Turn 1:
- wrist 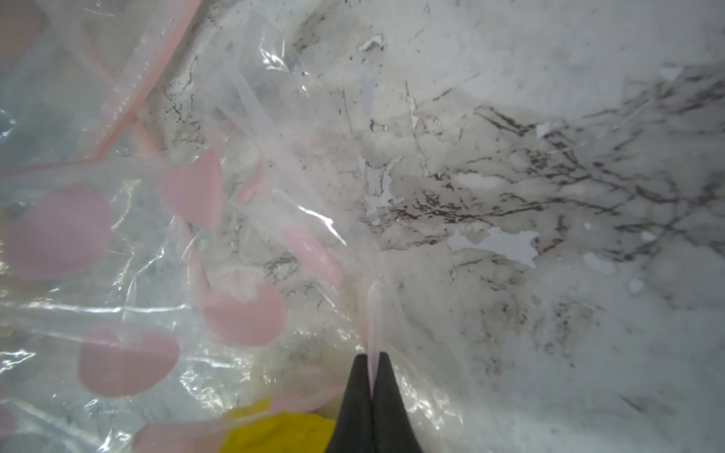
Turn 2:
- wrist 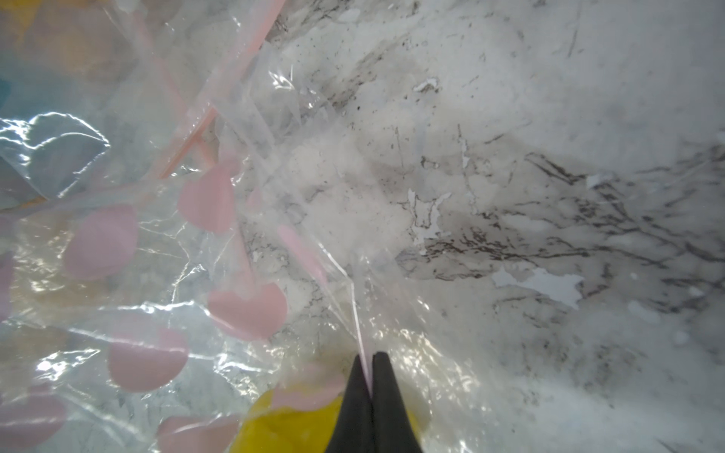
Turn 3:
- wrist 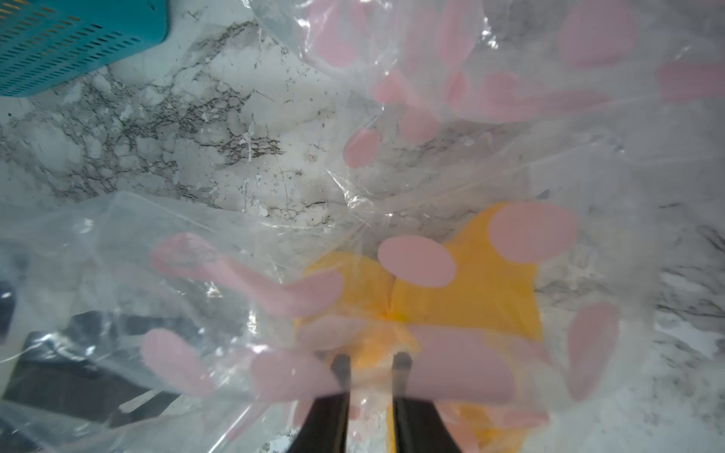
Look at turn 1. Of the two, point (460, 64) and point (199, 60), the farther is point (199, 60).
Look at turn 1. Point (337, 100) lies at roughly 12.4 centimetres from the camera.
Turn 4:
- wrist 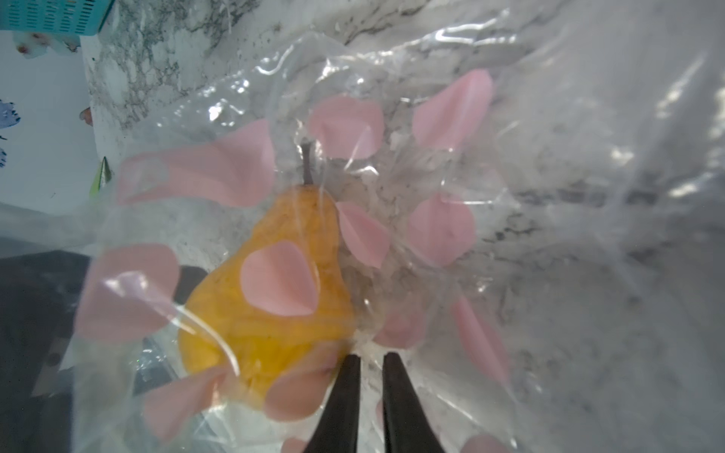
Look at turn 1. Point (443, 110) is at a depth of 10.8 centimetres.
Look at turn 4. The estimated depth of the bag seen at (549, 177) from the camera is 7.3 centimetres.
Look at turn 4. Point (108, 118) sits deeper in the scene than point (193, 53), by 18.9 centimetres.
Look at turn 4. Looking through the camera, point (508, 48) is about 7.5 centimetres away.
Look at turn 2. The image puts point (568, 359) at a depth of 10.4 centimetres.
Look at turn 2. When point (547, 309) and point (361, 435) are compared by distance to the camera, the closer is point (361, 435).
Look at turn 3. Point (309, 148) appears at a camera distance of 19.7 centimetres.
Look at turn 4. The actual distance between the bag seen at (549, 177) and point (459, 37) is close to 5.0 centimetres.
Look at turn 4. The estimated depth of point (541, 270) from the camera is 7.7 centimetres.
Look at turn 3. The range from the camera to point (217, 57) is 22.3 centimetres.
